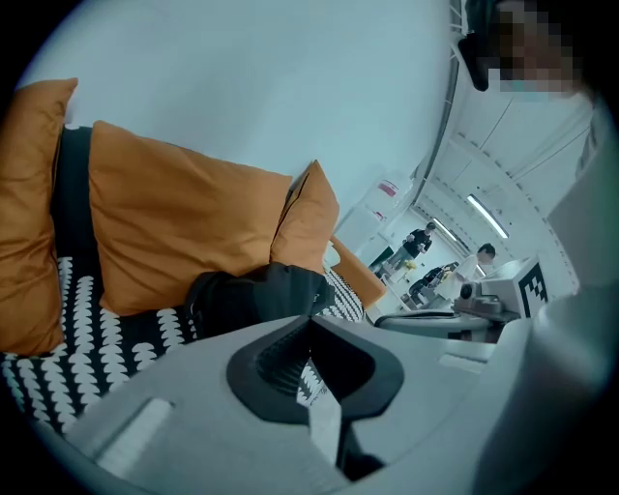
Depth reading at the spot at pixel (287, 277), in cm?
Answer:
41.7
Find the depth of the backpack located at (257, 294). [cm]
Answer:
24.6
Estimate the distance between the camera and the spot at pixel (210, 215). [cm]
Answer:
26.5
